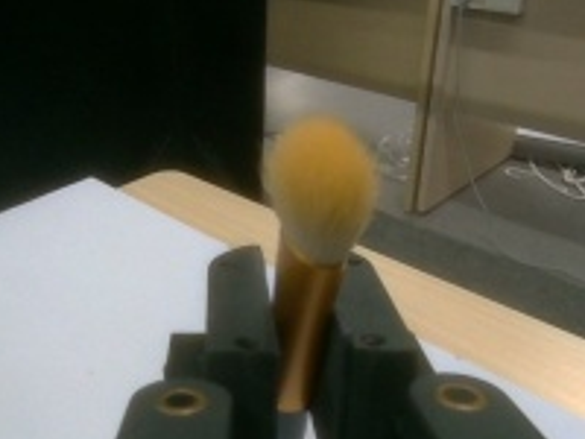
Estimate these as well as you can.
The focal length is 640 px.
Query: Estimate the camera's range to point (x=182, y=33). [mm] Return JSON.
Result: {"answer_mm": 1326}
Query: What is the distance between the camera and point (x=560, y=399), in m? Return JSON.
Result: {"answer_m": 0.403}
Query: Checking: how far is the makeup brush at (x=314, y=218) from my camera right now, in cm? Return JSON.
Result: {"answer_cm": 7.7}
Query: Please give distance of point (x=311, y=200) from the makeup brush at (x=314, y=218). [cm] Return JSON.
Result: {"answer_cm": 0.2}
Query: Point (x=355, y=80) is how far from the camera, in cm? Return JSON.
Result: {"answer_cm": 196.5}
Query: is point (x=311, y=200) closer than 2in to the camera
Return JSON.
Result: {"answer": false}
